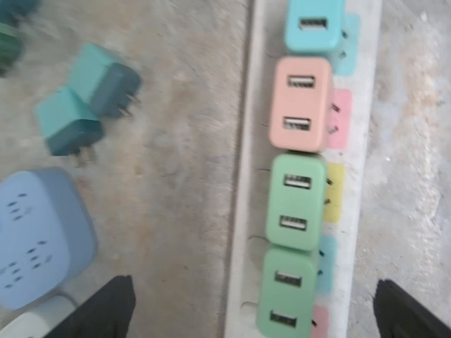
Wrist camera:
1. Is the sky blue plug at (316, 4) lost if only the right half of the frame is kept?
no
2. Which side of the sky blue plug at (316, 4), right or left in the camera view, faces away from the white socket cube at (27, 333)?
right
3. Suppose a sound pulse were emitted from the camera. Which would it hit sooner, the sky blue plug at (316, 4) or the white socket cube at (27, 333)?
the sky blue plug
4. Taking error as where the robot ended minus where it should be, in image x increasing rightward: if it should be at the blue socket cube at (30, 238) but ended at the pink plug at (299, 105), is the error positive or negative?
positive
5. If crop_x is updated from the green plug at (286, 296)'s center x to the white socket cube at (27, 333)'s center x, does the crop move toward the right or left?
left
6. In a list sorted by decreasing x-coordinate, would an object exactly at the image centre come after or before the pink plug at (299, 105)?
after
